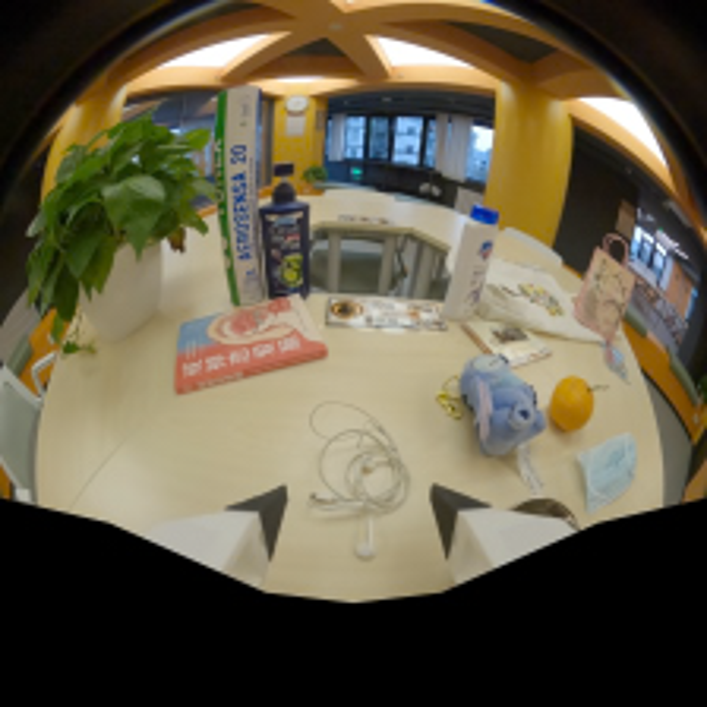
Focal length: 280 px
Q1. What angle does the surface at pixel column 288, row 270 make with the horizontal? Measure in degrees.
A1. ~87°

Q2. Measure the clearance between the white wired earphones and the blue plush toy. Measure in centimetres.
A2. ~7 cm

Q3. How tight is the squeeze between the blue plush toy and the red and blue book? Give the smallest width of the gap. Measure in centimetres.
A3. ~17 cm

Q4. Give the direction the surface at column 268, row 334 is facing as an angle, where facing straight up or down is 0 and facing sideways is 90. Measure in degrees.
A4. ~2°

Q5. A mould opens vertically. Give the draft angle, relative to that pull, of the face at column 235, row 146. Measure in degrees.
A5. ~3°

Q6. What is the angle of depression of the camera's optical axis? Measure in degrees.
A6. ~42°

